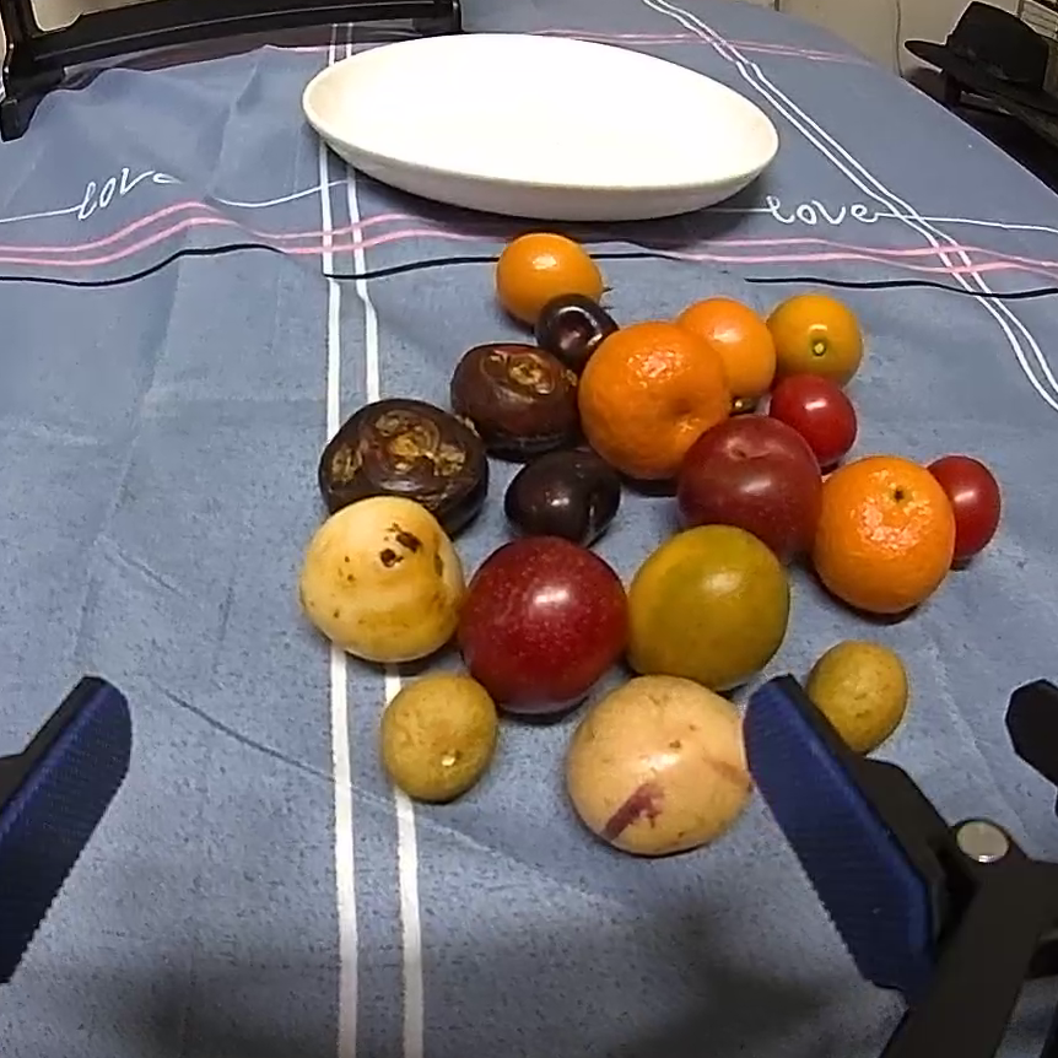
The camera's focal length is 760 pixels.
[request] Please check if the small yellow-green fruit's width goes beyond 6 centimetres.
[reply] nope
